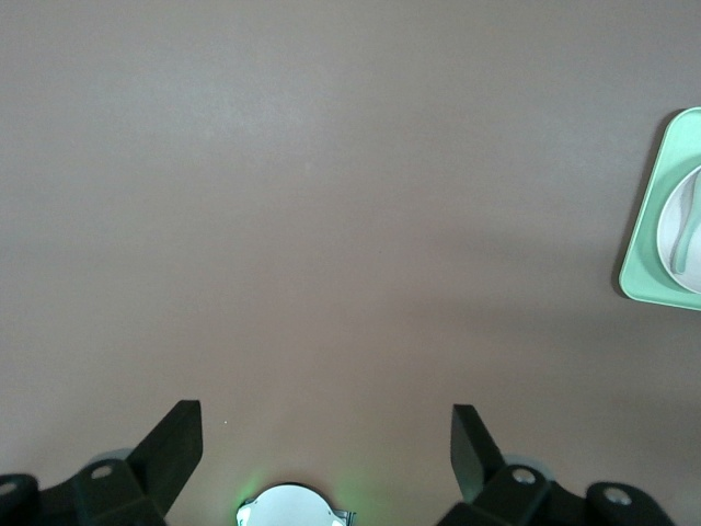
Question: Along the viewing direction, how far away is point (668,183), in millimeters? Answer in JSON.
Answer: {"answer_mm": 574}

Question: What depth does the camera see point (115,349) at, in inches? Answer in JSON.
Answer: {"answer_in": 26.5}

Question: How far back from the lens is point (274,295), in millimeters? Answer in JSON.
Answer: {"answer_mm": 640}

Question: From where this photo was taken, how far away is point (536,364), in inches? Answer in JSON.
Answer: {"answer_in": 25.4}

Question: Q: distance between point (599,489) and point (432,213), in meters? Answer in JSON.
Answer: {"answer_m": 0.521}

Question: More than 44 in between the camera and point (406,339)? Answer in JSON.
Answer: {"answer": false}

